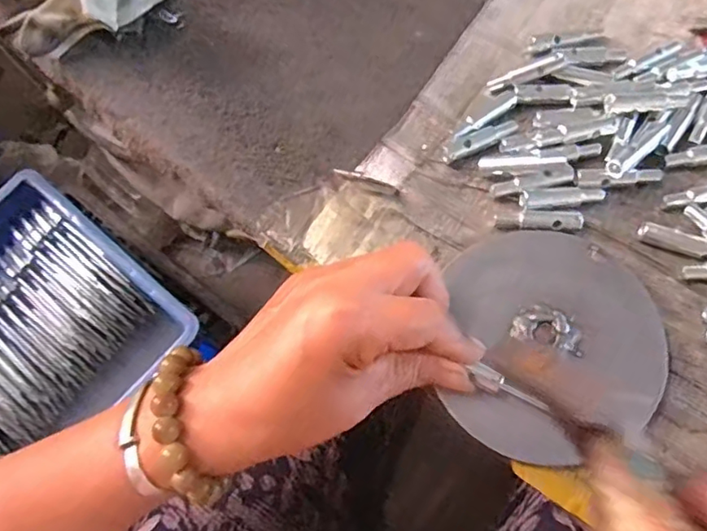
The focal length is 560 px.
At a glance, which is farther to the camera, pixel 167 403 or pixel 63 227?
pixel 63 227

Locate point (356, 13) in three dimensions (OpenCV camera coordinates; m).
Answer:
(0.003, -0.184, 0.408)

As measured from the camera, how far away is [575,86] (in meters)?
0.355

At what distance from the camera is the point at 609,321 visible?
0.978 ft

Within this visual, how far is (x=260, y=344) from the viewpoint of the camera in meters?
0.264

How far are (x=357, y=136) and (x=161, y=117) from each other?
0.132 metres

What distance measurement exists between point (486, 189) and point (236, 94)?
0.182 metres

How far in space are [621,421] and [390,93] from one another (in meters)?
0.246

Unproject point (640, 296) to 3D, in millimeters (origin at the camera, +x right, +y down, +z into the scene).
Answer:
(160, 17, 303)

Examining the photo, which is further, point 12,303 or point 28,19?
point 12,303

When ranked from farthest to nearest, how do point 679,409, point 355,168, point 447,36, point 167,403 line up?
point 447,36, point 355,168, point 679,409, point 167,403

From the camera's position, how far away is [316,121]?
1.226 feet

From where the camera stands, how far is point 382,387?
267mm

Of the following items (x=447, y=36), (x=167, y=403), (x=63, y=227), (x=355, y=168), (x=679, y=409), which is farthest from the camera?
(x=63, y=227)

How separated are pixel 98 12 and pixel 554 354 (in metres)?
0.359

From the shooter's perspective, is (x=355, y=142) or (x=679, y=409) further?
(x=355, y=142)

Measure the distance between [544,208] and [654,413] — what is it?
12.8 cm

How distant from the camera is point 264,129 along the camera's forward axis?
0.375 meters

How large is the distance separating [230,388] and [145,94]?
0.231 metres

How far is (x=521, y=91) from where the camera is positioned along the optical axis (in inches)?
14.21

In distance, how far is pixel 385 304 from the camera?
250 millimetres

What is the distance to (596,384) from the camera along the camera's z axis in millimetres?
284

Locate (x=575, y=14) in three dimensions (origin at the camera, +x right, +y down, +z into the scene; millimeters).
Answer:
(159, -180, 392)
